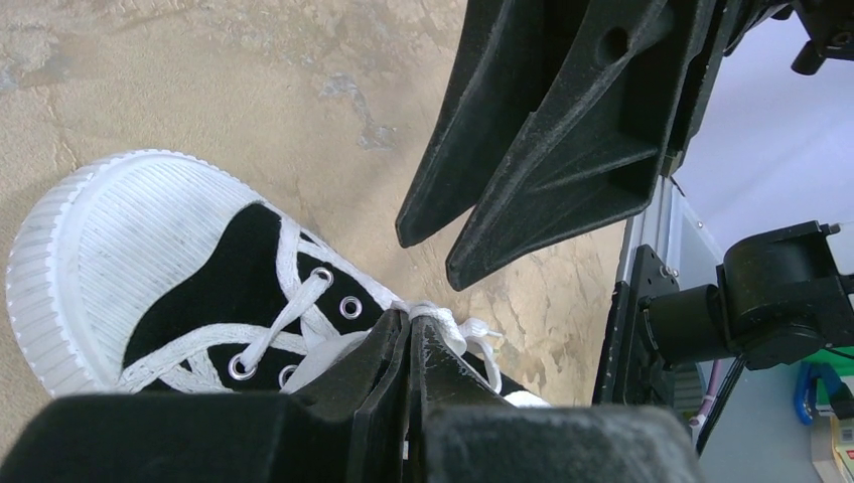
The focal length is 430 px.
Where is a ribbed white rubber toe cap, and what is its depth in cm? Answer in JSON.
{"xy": [120, 233], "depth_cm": 12.9}
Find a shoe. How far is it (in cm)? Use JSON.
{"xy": [167, 276], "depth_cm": 13.4}
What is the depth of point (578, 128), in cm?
13.4
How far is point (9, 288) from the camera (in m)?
0.125
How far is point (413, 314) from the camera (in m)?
0.134
